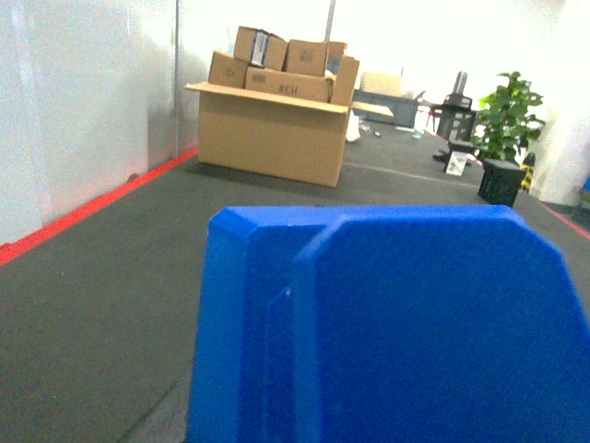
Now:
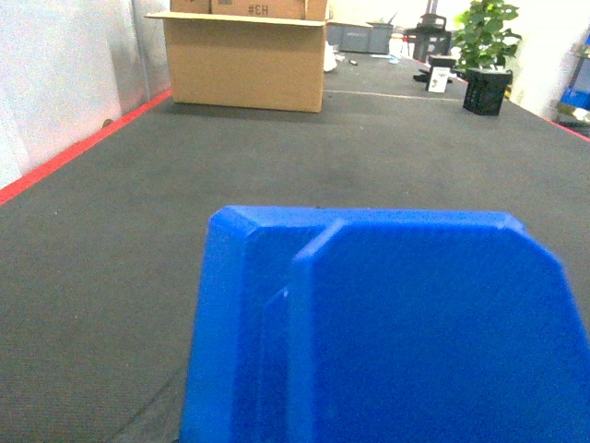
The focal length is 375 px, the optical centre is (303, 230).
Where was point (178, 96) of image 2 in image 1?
[203, 157]
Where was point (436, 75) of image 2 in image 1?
[454, 159]
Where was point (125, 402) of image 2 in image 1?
out of view
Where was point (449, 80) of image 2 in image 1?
[467, 164]
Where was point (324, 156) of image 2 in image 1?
hidden
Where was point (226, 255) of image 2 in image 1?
on the gripper
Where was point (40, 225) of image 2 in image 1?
[46, 283]
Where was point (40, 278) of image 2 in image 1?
[32, 343]
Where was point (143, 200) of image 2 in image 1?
[148, 266]
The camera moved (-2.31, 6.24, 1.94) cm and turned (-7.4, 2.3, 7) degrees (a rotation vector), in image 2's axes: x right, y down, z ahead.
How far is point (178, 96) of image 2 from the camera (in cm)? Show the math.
Same point in image 1: (203, 157)
Lens distortion: small
Without the rotation = (203, 157) rotated by (7.4, -2.3, -7) degrees = (172, 118)
Shift in y = 118 - 96 = 22 px
Pixels from centre = 118 - 230 = -112 px
Depth = (focal length * move down - pixels from centre * move ahead) / shift = (375 * 6.24 - (-112) * 1.94) / 22 = (2340 - (-217.28)) / 22 = 2557.28 / 22 = 116.2 cm
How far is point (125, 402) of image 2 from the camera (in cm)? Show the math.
Same point in image 1: out of view, so can't triangulate
Estimated depth ~ 30.4 cm
